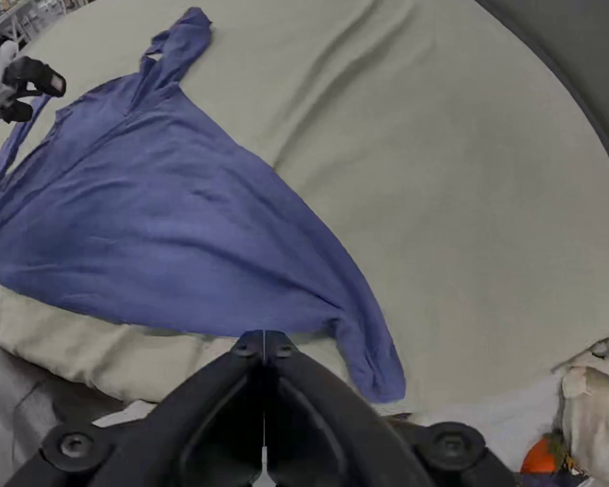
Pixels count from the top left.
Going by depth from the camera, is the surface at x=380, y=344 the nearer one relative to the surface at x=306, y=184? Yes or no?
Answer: yes
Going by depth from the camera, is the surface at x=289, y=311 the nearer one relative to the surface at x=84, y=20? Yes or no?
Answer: yes
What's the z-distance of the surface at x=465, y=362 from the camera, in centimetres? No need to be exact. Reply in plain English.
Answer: The estimated depth of the surface at x=465, y=362 from the camera is 20 centimeters.
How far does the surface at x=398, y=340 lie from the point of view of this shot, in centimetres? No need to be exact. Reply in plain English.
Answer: The depth of the surface at x=398, y=340 is 20 centimeters.
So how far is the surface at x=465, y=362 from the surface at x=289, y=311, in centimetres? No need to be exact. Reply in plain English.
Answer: The straight-line distance between the surface at x=465, y=362 and the surface at x=289, y=311 is 16 centimeters.
